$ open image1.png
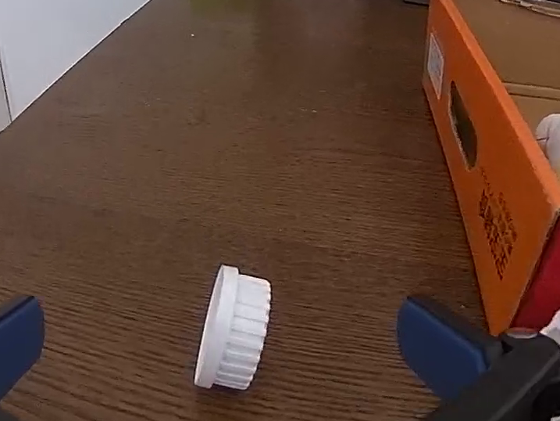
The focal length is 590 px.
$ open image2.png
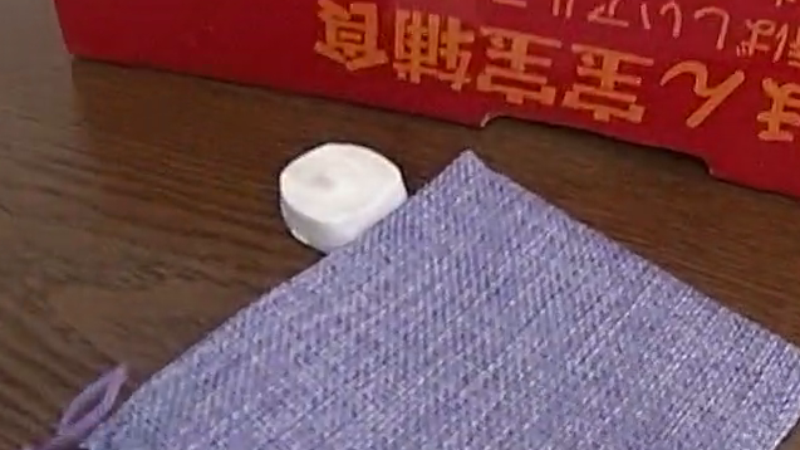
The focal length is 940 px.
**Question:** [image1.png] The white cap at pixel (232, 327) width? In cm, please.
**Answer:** 1.9

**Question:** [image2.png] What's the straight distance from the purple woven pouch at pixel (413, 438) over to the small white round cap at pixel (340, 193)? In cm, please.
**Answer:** 6.5

